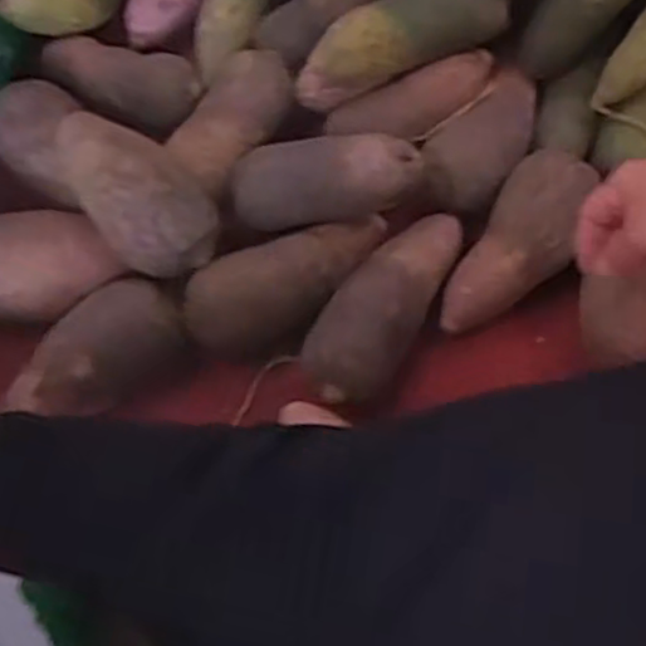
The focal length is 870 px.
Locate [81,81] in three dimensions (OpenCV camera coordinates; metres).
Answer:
(-0.221, -0.221, 0.801)

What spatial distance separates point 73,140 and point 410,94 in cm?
28.3

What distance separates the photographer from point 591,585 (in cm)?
36.3

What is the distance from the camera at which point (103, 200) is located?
0.676 m

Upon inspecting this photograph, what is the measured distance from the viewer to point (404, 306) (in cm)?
66.7

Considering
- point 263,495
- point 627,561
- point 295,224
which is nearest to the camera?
point 627,561

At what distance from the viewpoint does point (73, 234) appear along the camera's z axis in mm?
708

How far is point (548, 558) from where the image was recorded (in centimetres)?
36.9

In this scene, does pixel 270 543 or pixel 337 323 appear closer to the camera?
pixel 270 543

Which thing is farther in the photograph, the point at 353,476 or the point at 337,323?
the point at 337,323

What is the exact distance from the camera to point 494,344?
73.0 centimetres

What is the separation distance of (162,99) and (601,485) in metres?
0.567

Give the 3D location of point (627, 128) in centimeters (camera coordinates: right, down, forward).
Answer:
(25.8, -16.4, 72.1)

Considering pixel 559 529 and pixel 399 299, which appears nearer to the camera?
pixel 559 529

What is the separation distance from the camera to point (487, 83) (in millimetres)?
753

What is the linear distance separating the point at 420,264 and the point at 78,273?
0.899 ft

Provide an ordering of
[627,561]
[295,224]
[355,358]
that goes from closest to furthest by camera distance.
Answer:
[627,561]
[355,358]
[295,224]

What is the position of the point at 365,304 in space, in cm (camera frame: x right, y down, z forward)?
(3.2, -1.4, 65.5)

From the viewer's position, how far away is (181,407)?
70.5 cm

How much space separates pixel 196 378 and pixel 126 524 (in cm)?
29.9

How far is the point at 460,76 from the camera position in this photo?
29.36 inches

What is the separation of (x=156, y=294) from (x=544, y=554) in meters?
0.407

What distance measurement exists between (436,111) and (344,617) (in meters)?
0.489
